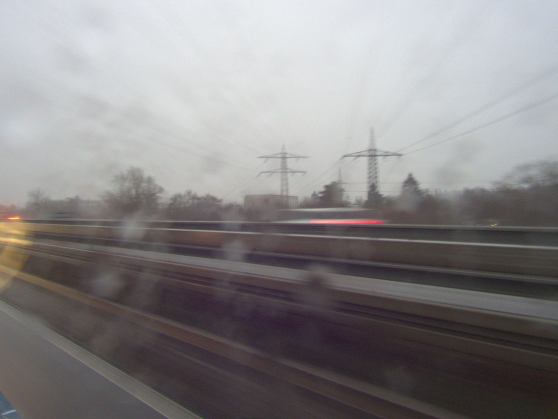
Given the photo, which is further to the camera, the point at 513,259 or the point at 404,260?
the point at 404,260

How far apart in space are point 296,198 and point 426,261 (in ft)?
7.77

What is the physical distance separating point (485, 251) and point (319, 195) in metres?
2.50

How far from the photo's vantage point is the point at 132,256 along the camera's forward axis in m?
10.6

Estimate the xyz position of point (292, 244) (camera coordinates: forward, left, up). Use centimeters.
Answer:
(351, -13, -34)

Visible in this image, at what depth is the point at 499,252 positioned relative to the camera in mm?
2493

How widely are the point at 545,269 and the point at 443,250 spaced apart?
0.59 metres

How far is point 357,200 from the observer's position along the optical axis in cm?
425

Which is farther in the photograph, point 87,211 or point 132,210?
point 87,211

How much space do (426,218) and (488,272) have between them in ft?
4.65

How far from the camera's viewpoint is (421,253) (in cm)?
276

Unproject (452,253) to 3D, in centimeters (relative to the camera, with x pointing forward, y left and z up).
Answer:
(266, -127, -32)

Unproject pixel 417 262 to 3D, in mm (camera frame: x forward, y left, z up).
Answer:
(2780, -1070, -401)

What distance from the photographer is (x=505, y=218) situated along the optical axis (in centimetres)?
349

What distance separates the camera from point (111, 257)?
34.4 feet

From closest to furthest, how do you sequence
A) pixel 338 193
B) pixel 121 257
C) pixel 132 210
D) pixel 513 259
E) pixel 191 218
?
pixel 513 259 → pixel 338 193 → pixel 121 257 → pixel 191 218 → pixel 132 210

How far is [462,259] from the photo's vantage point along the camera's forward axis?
2617 mm

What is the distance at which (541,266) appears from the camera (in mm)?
2331

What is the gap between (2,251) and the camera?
10628 millimetres

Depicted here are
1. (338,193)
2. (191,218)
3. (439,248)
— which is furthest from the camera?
(191,218)

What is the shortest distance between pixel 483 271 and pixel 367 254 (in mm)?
836

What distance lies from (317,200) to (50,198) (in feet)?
235

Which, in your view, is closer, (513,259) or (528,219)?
(513,259)
